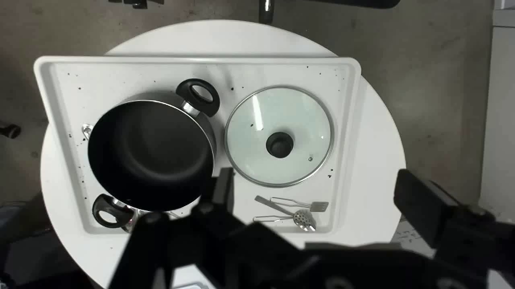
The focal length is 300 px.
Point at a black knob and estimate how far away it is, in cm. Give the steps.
Position in the image: (279, 141)
Edges: (268, 138), (291, 150)
Size in pixels = sqrt((291 - 268)**2 + (150 - 138)**2) = 26 px
Physical size ~ 5.9 cm
Depth = focal length * physical size / size in pixels = 300 * 5.9 / 26 = 68.1 cm
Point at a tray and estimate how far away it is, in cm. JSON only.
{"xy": [86, 83], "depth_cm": 62.5}
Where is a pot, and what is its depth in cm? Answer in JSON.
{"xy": [151, 137], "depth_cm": 68.2}
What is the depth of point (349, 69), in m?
0.62
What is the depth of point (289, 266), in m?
0.08
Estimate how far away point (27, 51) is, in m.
1.39
